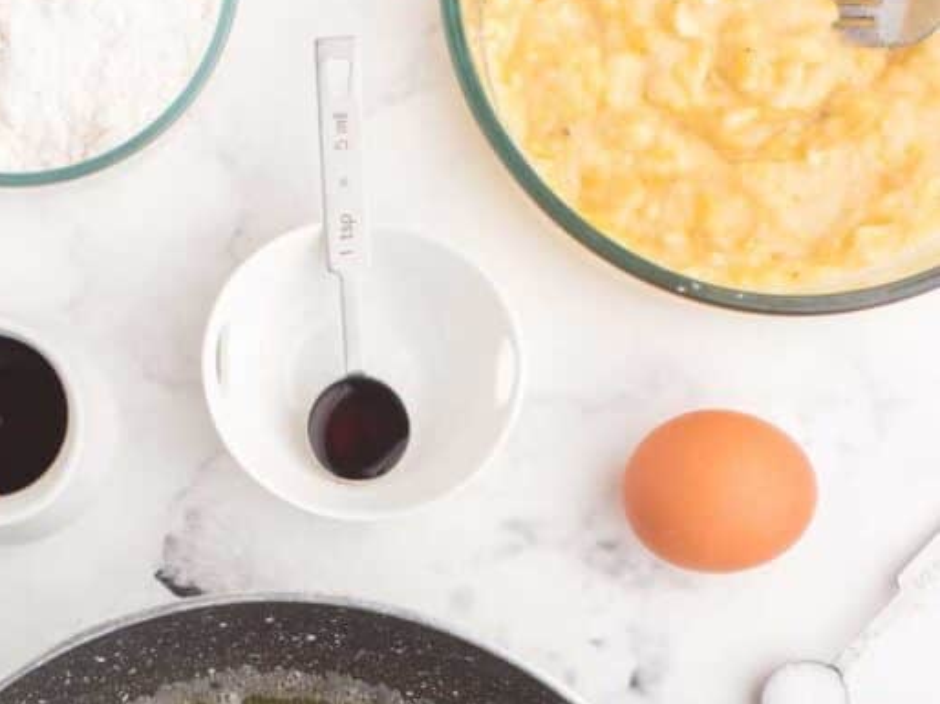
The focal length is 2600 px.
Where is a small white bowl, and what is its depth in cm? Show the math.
Location: (403, 350)
Endpoints: (203, 361), (522, 381)
Apparent size = √((522 − 203)² + (381 − 361)²) = 320 px
Physical size ≈ 9.3 cm
Depth = focal length × physical size ÷ apparent size = 2600 × 9.3 ÷ 320 = 75.6 cm
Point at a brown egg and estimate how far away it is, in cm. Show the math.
Location: (719, 492)
Endpoints: (624, 490), (818, 494)
Apparent size = √((818 − 624)² + (494 − 490)²) = 194 px
Physical size ≈ 5.5 cm
Depth = focal length × physical size ÷ apparent size = 2600 × 5.5 ÷ 194 = 73.7 cm
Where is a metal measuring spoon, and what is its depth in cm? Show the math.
Location: (352, 399)
Endpoints: (335, 42), (363, 476)
Apparent size = √((363 − 335)² + (476 − 42)²) = 435 px
Physical size ≈ 12.6 cm
Depth = focal length × physical size ÷ apparent size = 2600 × 12.6 ÷ 435 = 75.3 cm
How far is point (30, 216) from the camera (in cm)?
76.2
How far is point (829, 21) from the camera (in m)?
0.731
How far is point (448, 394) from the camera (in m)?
0.765
